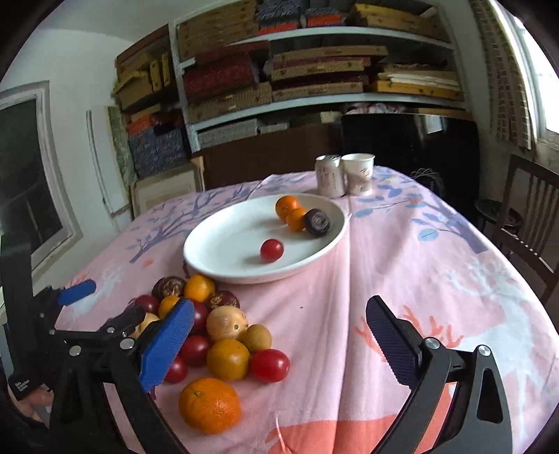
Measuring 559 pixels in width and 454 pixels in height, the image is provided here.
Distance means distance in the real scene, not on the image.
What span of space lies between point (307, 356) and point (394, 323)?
0.11m

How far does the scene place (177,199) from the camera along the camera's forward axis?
70.8cm

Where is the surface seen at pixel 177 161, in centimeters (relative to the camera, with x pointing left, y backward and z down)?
(74.1, -134.3, -55.3)

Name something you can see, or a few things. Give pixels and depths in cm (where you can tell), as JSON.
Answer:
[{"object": "big orange", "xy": [209, 405], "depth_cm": 10.5}, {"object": "white plate", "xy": [217, 251], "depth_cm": 33.7}, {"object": "wooden chair", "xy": [524, 217]}]

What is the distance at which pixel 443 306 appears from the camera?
6.50 inches

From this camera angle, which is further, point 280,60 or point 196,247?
point 280,60

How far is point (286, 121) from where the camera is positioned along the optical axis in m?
1.22

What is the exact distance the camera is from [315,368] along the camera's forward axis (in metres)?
0.15

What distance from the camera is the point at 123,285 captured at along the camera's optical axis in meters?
0.31

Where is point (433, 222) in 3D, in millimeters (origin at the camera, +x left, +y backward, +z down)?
(-242, -281, -26)

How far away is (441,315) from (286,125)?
4.191 feet

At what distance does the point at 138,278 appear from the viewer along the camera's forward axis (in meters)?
0.32

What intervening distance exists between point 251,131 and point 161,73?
0.88 metres

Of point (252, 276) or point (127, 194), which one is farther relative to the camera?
point (127, 194)

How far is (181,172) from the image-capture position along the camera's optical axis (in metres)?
1.24

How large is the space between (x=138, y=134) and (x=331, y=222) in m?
1.69

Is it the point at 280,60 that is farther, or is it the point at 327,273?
the point at 280,60

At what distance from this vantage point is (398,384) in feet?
0.39
